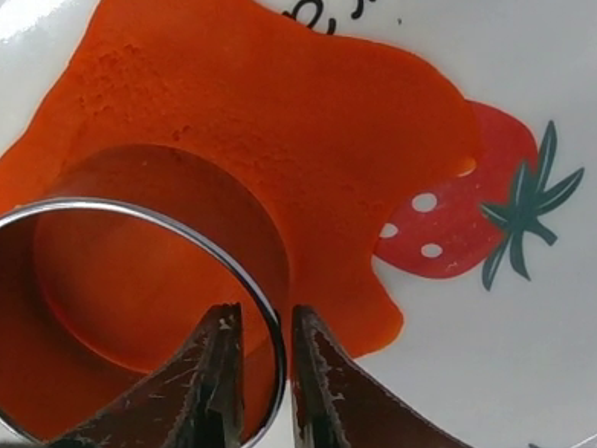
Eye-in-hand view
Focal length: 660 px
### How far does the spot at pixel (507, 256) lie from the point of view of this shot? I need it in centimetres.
16.7 cm.

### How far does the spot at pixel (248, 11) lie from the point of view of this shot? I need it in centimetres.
14.2 cm.

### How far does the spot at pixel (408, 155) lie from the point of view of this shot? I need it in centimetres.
15.6 cm.

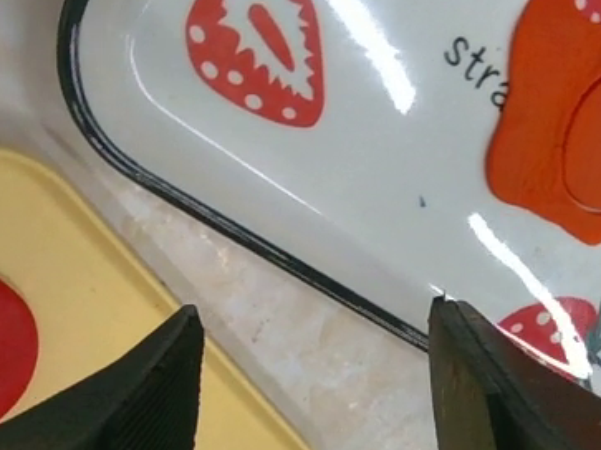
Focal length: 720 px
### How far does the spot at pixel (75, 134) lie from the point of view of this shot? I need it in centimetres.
23.0 cm.

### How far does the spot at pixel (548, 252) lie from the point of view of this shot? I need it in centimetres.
32.4 cm.

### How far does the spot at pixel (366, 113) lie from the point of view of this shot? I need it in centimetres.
26.4 cm.

